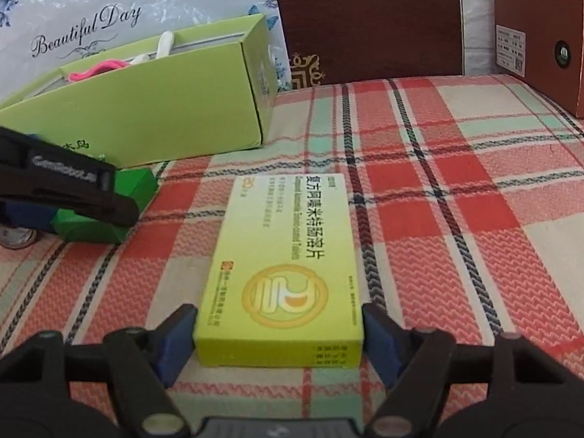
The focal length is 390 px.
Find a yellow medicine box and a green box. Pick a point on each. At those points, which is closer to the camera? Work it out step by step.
Yellow medicine box: at (280, 299), depth ≈ 14.3 cm
Green box: at (201, 100), depth ≈ 29.1 cm
Comparison: 14.3 < 29.1
Closer: yellow medicine box
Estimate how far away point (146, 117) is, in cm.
30.2
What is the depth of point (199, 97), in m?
0.289
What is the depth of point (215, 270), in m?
0.159
